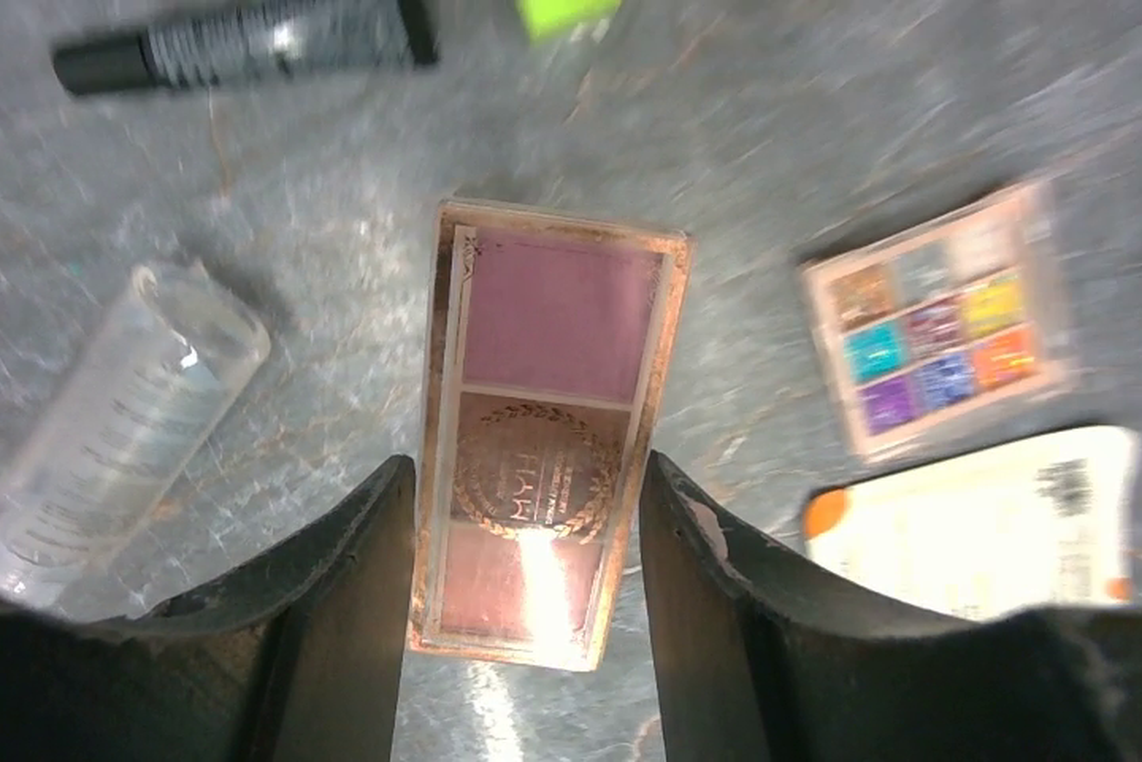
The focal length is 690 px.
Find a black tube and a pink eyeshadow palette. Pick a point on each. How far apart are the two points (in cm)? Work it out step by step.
Black tube: at (281, 38), depth ≈ 17.3 cm
Pink eyeshadow palette: at (557, 286), depth ≈ 12.3 cm
Gap in the image plane ≈ 9.8 cm
Depth gap = 17.3 - 12.3 = 5.0 cm
Total distance = √(gap in the image plane² + depth gap²) = √(9.8² + 5.0²) = 11.0 cm
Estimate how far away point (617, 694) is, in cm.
26.5
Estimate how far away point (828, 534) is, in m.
0.242
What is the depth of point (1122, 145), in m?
0.206
